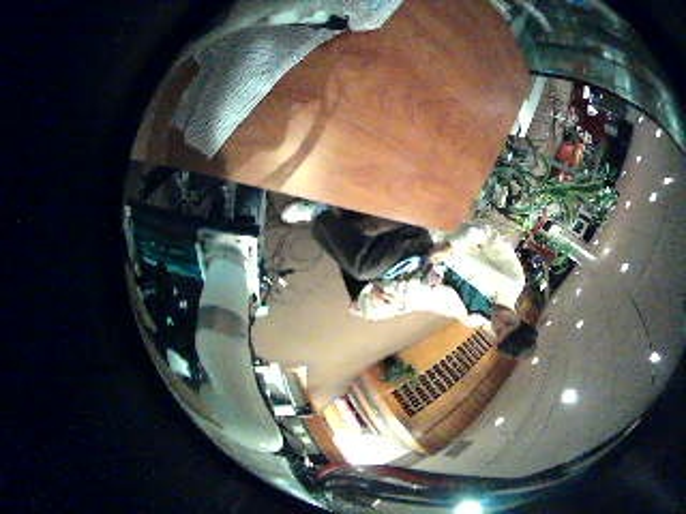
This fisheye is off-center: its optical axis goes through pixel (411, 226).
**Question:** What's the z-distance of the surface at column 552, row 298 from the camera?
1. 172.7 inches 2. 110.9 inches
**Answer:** 1.

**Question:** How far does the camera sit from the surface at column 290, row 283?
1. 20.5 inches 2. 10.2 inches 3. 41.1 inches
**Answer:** 3.

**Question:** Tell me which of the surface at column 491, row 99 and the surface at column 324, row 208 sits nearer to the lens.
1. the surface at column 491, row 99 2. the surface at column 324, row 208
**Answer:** 1.

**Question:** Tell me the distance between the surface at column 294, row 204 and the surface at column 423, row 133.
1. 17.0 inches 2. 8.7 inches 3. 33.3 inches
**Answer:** 3.

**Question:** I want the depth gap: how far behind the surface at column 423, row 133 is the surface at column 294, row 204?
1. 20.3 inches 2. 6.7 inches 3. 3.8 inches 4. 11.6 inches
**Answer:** 1.

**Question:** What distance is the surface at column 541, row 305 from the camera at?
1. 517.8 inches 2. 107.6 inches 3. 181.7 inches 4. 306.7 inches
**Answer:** 3.

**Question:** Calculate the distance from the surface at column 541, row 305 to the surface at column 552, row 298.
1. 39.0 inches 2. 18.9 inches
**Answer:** 2.

